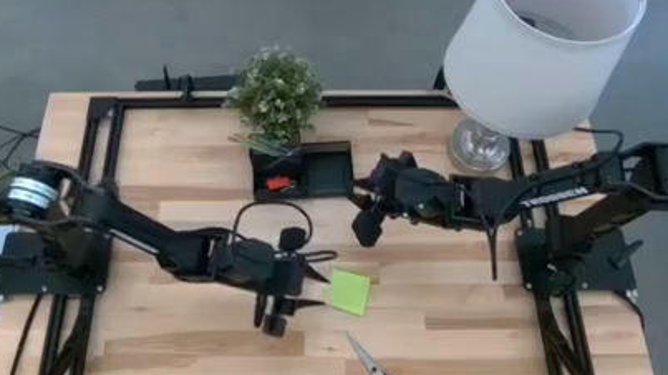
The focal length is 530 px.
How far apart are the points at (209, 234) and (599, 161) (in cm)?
56.8
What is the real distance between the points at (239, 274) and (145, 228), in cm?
15.3
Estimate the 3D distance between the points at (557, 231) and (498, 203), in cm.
18.8
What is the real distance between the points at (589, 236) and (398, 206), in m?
0.309
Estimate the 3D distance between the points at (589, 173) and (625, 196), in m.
0.055
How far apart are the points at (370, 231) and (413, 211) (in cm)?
7.7
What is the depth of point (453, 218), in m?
0.792
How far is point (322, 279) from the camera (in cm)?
92.8
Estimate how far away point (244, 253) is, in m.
0.780
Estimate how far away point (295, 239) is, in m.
0.896
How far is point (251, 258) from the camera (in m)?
0.781
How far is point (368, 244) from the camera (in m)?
0.886
